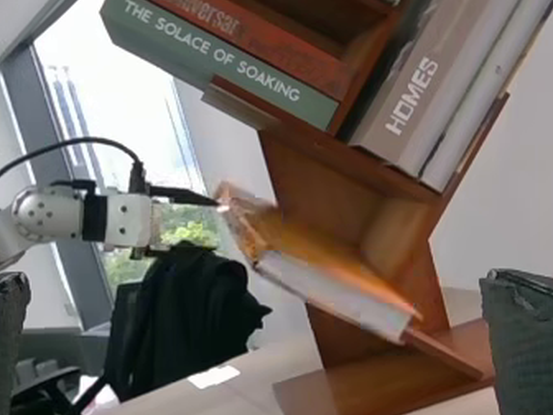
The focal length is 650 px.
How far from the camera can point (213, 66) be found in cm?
56.2

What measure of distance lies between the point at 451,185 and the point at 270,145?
8.55 inches

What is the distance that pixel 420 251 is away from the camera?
0.63 metres

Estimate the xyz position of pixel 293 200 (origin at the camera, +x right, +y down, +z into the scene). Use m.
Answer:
(0.018, -0.008, 0.776)

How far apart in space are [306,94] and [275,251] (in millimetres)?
152

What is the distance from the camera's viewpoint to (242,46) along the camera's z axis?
1.834 ft

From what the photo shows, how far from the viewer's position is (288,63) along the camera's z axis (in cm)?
57.0

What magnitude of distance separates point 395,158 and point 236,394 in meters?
0.38

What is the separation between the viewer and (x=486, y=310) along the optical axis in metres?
0.11

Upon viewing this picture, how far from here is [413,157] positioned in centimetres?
59.2

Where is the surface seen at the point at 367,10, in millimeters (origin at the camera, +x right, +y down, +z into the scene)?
(79, -174, 598)

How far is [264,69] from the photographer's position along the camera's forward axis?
56.7 cm

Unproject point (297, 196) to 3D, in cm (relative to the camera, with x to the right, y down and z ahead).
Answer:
(2.2, -1.2, 77.7)

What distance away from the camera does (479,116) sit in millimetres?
596

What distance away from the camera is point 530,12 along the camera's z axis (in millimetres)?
590

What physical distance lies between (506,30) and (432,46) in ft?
0.24

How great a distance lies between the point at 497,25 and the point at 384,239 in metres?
0.24

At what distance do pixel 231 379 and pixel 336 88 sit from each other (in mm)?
437
